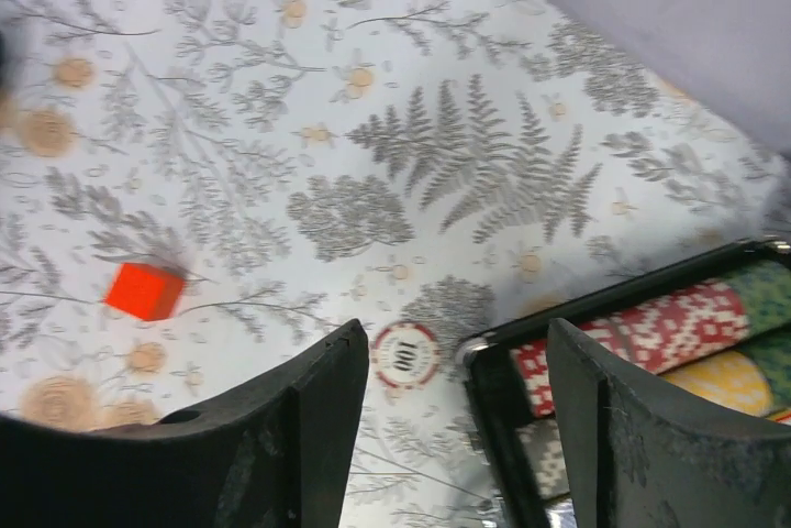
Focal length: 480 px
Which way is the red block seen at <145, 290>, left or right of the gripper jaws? Left.
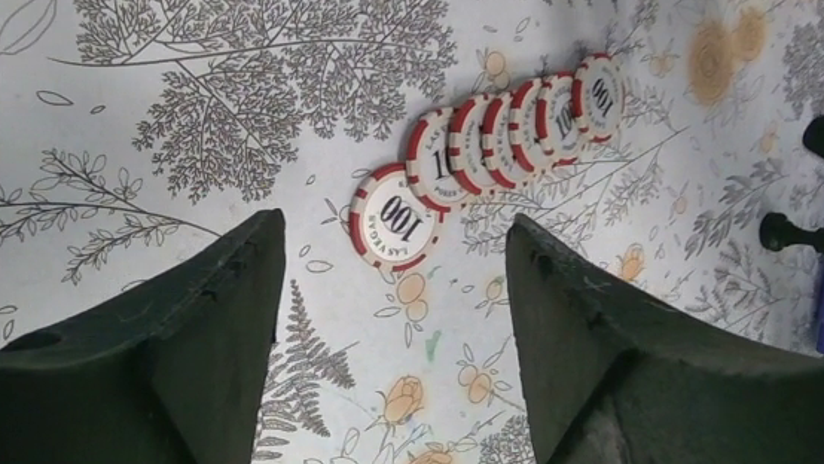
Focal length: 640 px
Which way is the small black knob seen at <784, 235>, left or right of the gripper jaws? Right.
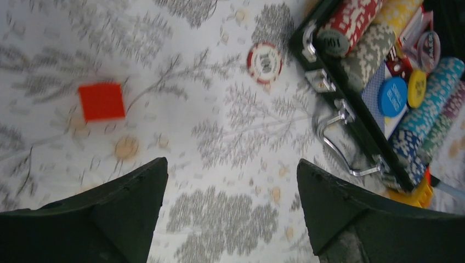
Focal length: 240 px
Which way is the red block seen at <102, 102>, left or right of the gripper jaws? Left.
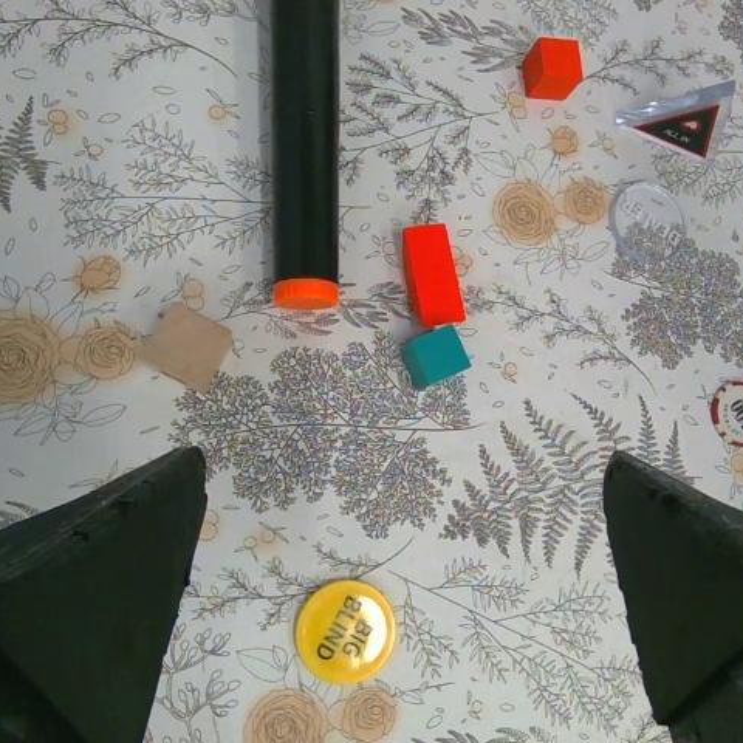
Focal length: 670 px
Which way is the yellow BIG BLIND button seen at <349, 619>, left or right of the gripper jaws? Left.
